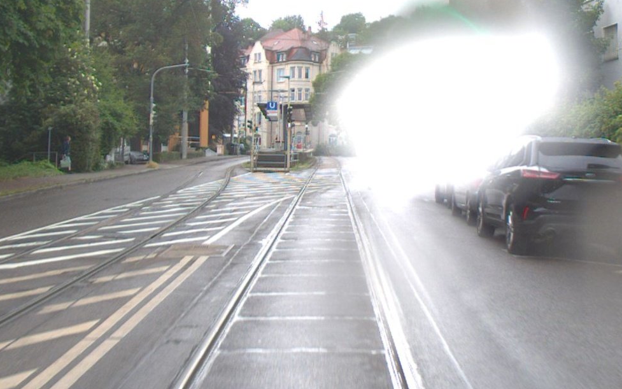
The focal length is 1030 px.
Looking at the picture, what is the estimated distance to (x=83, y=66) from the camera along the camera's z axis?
55.0 m

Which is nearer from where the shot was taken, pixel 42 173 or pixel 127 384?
pixel 127 384

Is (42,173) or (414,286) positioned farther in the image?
(42,173)

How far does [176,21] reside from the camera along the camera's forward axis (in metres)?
74.6

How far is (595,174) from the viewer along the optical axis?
46.8ft

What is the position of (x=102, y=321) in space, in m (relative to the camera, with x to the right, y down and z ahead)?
(-1.82, 1.06, 9.16)

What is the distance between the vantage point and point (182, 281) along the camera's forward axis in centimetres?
1171

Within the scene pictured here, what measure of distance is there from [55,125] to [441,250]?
1487 inches

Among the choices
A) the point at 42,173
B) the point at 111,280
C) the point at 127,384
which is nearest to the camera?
the point at 127,384

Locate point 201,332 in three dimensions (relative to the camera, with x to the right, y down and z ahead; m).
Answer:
(-0.90, 1.08, 8.63)

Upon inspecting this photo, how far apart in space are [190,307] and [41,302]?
5.48ft

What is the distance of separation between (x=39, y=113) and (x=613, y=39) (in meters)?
27.8

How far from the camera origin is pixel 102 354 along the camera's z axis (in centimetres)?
778

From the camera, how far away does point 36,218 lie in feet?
71.0

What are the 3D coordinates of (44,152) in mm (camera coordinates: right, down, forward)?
(-12876, -1958, 50353)

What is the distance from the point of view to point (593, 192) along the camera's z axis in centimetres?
1420

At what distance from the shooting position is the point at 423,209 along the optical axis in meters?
24.6

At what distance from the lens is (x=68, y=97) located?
51814 mm

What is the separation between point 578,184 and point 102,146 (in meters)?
43.1

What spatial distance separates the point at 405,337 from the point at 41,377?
2925 mm

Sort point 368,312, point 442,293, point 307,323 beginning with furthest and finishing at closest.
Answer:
point 442,293 → point 368,312 → point 307,323

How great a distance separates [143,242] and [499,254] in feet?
18.2

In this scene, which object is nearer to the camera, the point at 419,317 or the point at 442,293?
the point at 419,317
